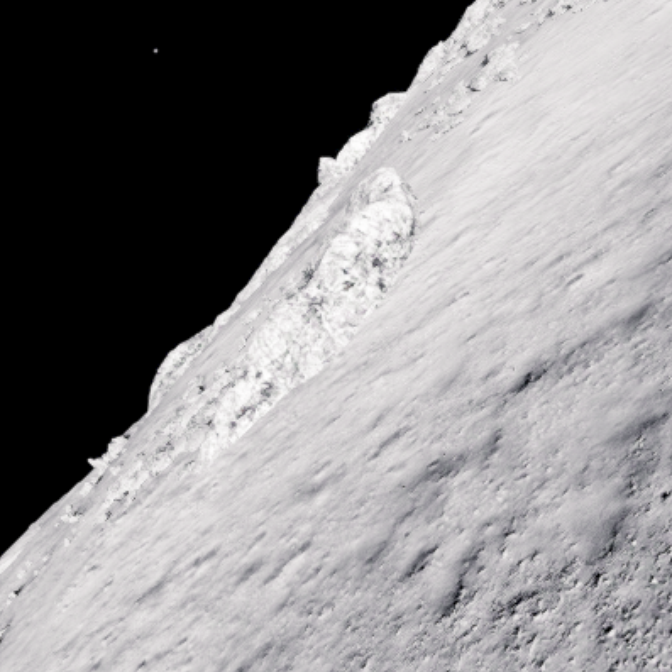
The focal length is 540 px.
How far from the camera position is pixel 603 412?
749 cm

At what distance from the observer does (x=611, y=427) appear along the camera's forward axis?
7133mm

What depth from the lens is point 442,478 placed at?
366 inches

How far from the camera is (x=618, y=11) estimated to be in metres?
24.2

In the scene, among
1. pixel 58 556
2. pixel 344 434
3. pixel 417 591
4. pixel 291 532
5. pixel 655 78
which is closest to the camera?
pixel 417 591

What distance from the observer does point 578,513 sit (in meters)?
6.47

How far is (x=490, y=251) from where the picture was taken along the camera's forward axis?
51.7 feet

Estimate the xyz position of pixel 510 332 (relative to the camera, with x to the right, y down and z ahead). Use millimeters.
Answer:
(3760, -103, 11419)

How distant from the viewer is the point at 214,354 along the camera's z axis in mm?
28687

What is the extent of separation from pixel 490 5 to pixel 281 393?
5815 cm

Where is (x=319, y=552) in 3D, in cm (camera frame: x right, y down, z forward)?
(-28, 399, 1047)

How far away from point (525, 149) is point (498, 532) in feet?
55.0

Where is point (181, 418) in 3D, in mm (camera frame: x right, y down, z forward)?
(-6303, 3331, 23229)

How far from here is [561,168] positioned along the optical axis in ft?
54.8

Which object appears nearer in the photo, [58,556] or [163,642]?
[163,642]

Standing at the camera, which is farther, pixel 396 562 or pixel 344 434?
pixel 344 434

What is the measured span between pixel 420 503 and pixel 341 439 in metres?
4.54

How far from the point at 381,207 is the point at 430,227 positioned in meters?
2.48

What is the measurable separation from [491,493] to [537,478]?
30.8 inches

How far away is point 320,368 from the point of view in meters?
17.9

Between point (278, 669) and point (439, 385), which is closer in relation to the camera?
point (278, 669)

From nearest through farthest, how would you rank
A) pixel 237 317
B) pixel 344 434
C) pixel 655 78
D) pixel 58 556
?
pixel 344 434 → pixel 655 78 → pixel 58 556 → pixel 237 317

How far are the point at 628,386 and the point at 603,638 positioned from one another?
357 centimetres
